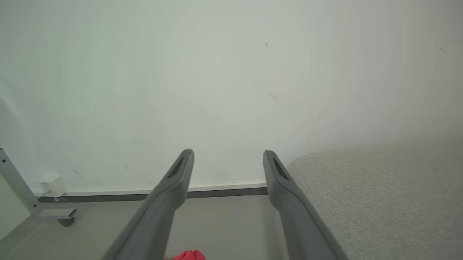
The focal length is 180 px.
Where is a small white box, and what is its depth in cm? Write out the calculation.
Position in the image: (52, 183)
Edge pixels: (48, 176), (57, 196)
Apparent size = sqrt((57 - 48)^2 + (196 - 176)^2) = 22 px
Actual size: about 10.4 cm
Distance from the camera = focal length * actual size / apparent size = 180 * 10.4 / 22 = 85.1 cm
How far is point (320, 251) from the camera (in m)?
0.057
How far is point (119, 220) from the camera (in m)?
0.748
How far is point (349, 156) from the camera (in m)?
0.375
